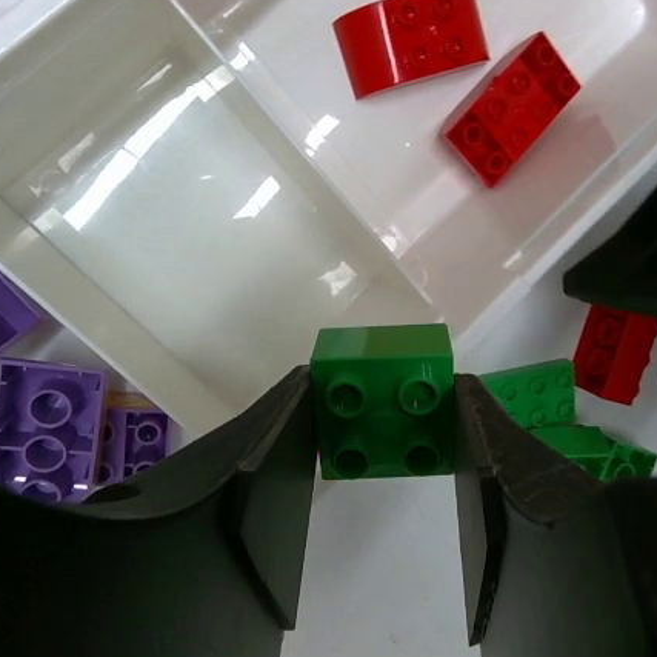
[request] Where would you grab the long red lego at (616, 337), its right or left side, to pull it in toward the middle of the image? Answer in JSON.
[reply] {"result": "left"}
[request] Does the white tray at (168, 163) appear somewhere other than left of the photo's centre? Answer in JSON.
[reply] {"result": "no"}
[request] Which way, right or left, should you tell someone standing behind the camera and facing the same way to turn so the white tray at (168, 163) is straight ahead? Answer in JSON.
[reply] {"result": "left"}
